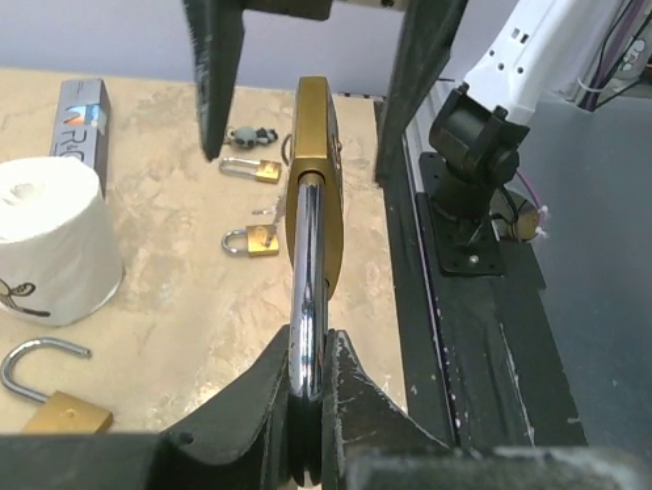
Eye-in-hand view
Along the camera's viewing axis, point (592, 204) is 62.7 cm out.
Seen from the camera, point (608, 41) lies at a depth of 72.4 cm.
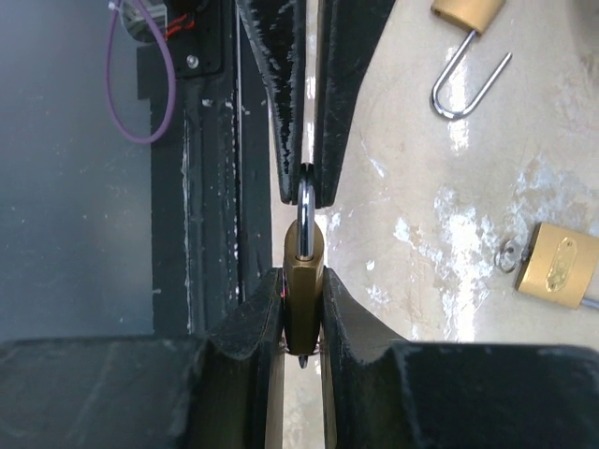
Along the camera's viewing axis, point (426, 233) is 36.6 cm out.
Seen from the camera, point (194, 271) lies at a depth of 42.7 cm.
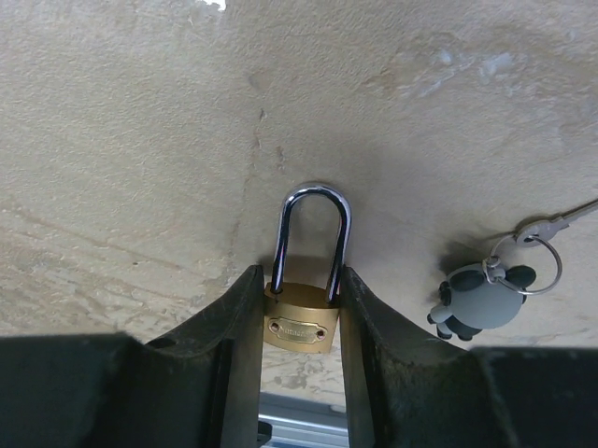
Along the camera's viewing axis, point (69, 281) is 16.5 cm out.
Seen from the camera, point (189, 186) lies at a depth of 12.1 cm.
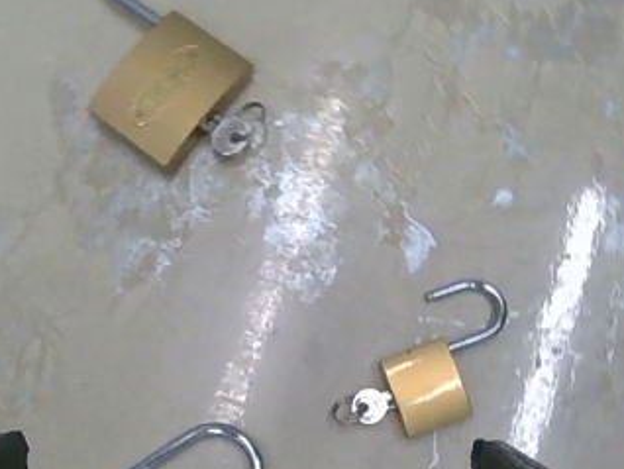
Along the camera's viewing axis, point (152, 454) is 33.3 cm out.
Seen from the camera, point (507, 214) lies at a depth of 36.8 cm.
